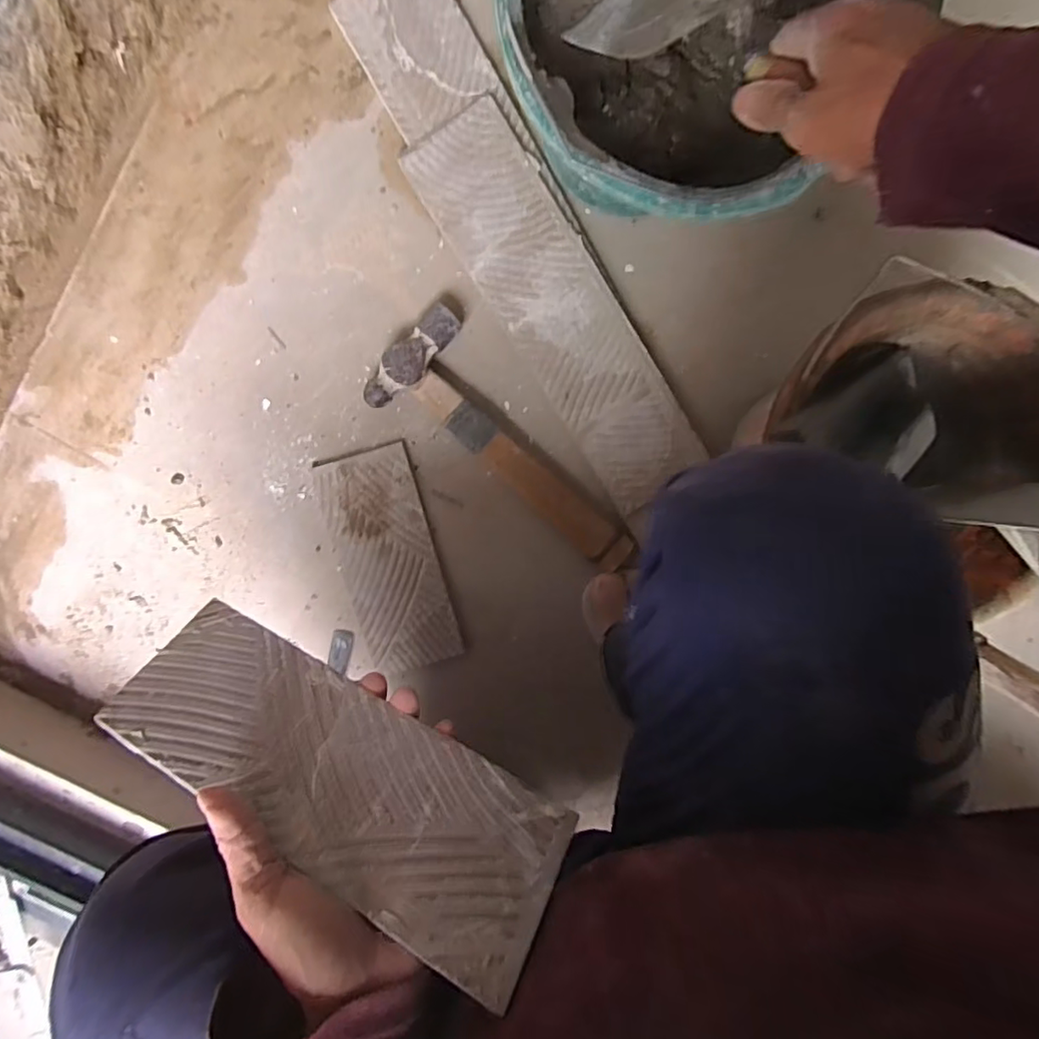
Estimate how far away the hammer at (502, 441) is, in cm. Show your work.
Opposite edges: (424, 308), (620, 570)
Real span across the line of sight ≈ 31.9 cm
Span in the image = √((620 - 424)² + (570 - 308)²) = 327 px
Focal length ≈ 580 px
Depth = focal length × real span / span in the image = 580 × 31.9 / 327 = 56.6 cm
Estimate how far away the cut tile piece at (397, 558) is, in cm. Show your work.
Opposite edges: (355, 452), (420, 668)
Real span across the line of sight ≈ 23.1 cm
Span in the image = √((420 - 355)² + (668 - 452)²) = 226 px
Depth = focal length × real span / span in the image = 580 × 23.1 / 226 = 59.3 cm
